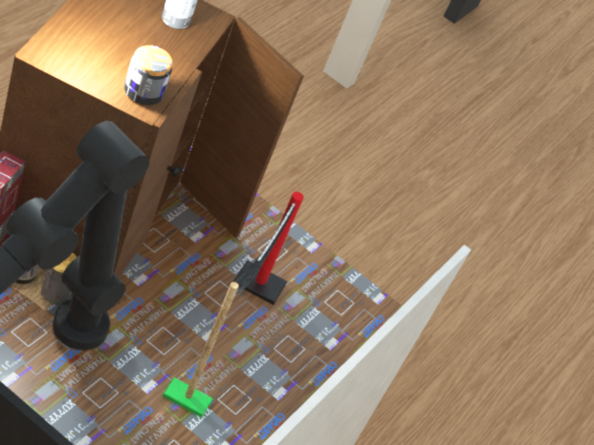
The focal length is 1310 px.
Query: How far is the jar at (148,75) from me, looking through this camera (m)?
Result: 2.61
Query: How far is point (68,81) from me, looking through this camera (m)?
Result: 2.65
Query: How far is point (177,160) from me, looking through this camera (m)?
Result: 3.28
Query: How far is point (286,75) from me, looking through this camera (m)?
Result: 2.90
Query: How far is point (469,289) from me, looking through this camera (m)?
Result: 4.25
